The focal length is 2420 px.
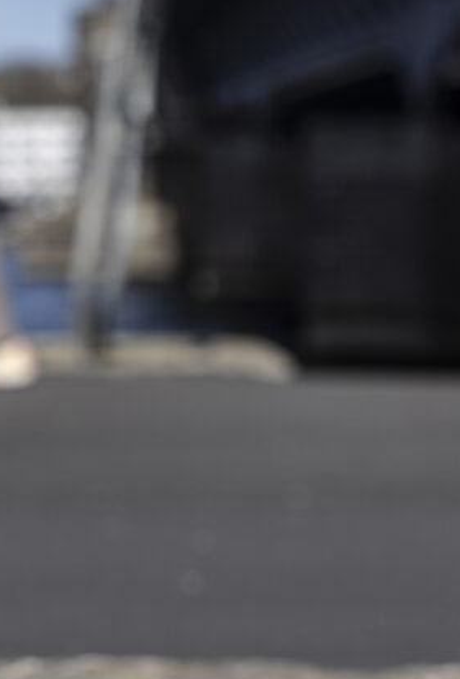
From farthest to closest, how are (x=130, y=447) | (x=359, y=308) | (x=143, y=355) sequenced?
(x=359, y=308), (x=143, y=355), (x=130, y=447)

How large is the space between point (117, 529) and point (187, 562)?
67 cm

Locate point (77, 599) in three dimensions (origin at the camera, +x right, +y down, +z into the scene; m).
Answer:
(-0.35, 0.60, 5.60)

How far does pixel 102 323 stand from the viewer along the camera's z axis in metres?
13.0

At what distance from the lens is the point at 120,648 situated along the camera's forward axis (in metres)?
4.99

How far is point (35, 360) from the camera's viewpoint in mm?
12526

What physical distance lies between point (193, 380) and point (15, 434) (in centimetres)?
295

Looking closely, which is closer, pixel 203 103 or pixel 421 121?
pixel 421 121

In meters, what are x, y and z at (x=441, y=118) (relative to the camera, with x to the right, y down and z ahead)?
(2.16, -2.26, 25.23)

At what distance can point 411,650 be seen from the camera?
4.98 meters

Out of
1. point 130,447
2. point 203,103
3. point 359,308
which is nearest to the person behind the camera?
point 130,447

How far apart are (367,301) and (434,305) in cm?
54

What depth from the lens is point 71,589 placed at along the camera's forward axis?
575cm

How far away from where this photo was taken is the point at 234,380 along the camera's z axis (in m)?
12.4

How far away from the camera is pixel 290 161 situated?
41.9m

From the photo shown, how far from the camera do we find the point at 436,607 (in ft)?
18.0

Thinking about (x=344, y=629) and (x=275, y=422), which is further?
(x=275, y=422)

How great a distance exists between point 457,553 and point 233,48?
39651 millimetres

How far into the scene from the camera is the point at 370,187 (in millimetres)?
20101

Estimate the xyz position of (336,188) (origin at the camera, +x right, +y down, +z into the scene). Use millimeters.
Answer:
(882, -1249, 20354)

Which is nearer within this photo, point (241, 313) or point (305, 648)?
point (305, 648)

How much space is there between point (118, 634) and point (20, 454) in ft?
11.8

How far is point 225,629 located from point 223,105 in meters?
48.7
